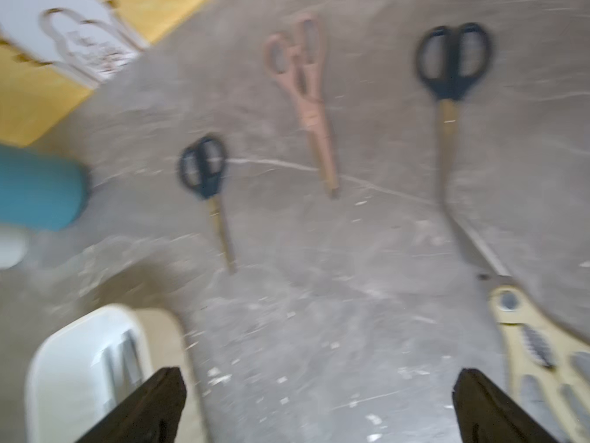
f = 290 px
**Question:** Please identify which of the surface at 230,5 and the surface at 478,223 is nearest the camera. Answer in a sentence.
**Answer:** When the surface at 230,5 and the surface at 478,223 are compared by distance to the camera, the closer is the surface at 478,223.

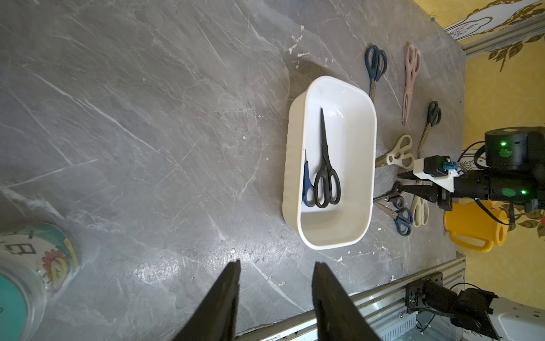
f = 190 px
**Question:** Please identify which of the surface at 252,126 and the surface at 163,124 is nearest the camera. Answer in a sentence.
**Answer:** When the surface at 252,126 and the surface at 163,124 are compared by distance to the camera, the closer is the surface at 163,124.

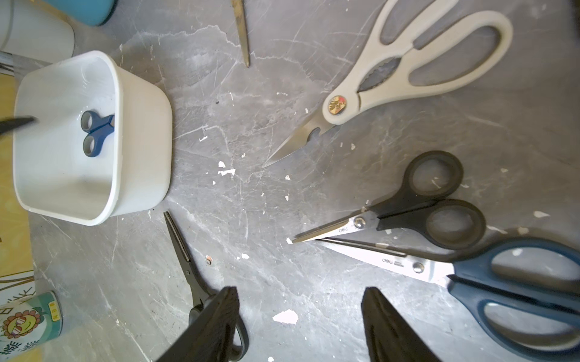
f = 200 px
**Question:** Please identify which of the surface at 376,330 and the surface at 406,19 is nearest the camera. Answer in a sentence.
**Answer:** When the surface at 376,330 and the surface at 406,19 are compared by distance to the camera, the closer is the surface at 376,330.

